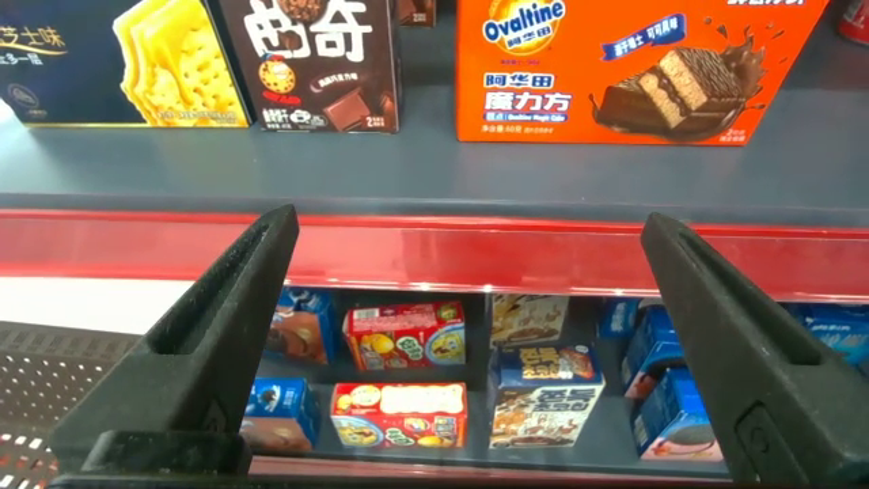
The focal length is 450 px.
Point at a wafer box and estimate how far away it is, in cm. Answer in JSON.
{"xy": [113, 63], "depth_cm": 25.7}
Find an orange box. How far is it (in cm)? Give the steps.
Location: (634, 72)
Opposite edges: (458, 72), (786, 72)
Size in the image = 786 − 458 = 328 px
Physical size ≈ 15.8 cm
Depth = focal length × physical size / size in the image = 450 × 15.8 / 328 = 21.7 cm
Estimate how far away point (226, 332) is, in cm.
8.3
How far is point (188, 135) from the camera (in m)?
0.280
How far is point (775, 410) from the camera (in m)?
0.075
